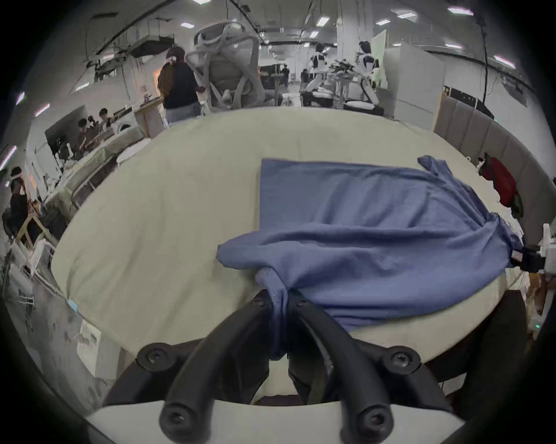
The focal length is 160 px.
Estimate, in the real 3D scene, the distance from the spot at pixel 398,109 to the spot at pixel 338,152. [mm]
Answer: Around 3156 mm
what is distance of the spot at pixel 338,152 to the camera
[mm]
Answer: Around 388 mm
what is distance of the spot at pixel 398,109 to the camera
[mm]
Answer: Around 1985 mm
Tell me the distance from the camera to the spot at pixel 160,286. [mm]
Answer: Around 171 mm
